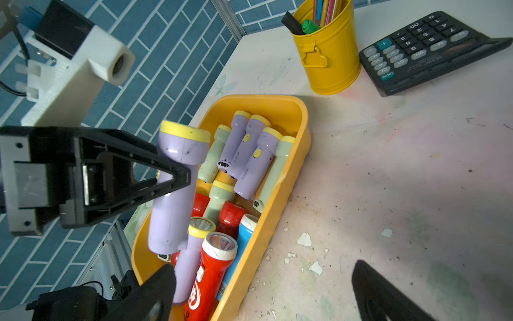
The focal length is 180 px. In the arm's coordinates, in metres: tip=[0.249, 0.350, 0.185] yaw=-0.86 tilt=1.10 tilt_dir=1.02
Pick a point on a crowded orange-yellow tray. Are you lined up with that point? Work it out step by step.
Crowded orange-yellow tray: pixel (303, 133)
Going straight down, the gripper lands at: (332, 280)
Gap right in the image ≈ 0.009 m, ignoring height (the point only appears left of the landing spot because of the viewpoint)
Gap up in the image ≈ 0.161 m
Image right, in the arm's axes = (cos(yaw), sin(yaw)) = (cos(-0.86), sin(-0.86)) = (0.652, -0.758)
Image up, in the arm's axes = (-sin(yaw), cos(yaw)) = (0.758, 0.652)
Move = gap right * image right + gap up * image up = 0.009 * (0.652, -0.758) + 0.161 * (0.758, 0.652) = (0.128, 0.098) m
New position = tip + move = (0.249, 0.350) + (0.128, 0.098) = (0.377, 0.448) m
Distance to move = sqrt(0.128^2 + 0.098^2) = 0.161 m
Lined up (within 0.02 m)? 0.161 >= 0.02, so no
